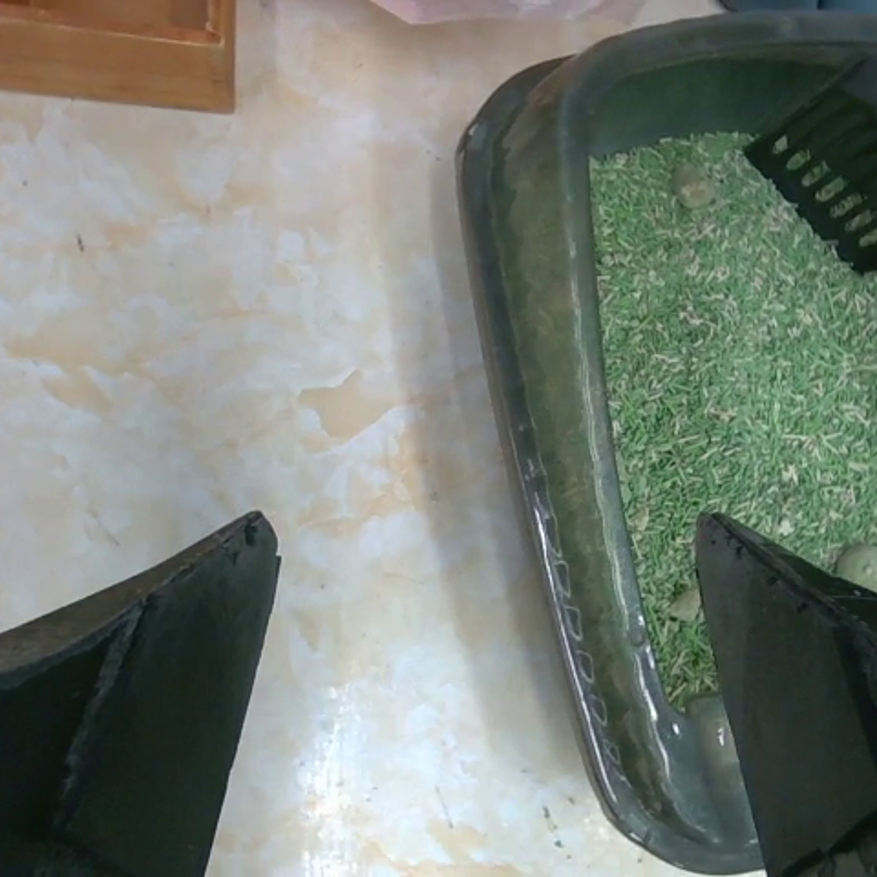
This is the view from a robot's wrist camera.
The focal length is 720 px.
Q: Approach-axis distance from fingertips to the litter box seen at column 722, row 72, please. Give it in millimetres.
A: ~237 millimetres.
Q: For alignment with the litter box, what lateral step should the arm take? Give it in millimetres.
A: Right: 100 millimetres.
